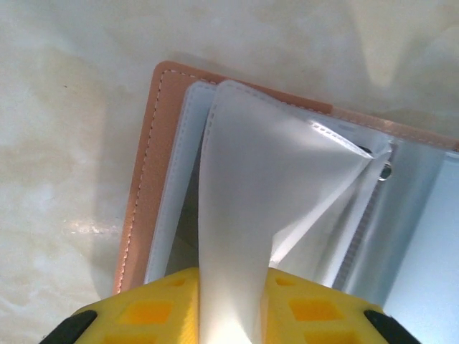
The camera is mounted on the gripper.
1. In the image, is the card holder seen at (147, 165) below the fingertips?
No
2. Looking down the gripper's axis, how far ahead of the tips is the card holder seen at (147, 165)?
Around 2.0 centimeters
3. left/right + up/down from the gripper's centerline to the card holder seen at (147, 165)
Left: 2.9 centimeters / up: 3.3 centimeters
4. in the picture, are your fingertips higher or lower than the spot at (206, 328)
Higher
